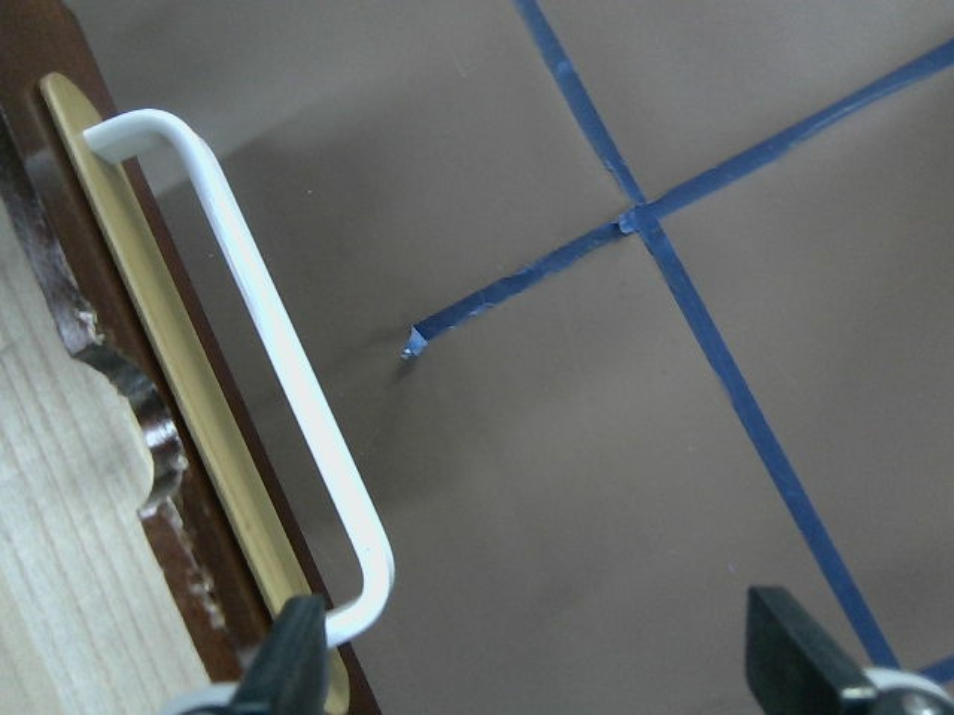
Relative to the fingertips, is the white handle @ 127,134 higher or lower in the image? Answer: higher
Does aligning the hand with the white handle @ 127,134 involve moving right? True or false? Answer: false
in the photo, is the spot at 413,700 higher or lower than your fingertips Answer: lower
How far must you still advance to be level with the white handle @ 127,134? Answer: 5.3 cm
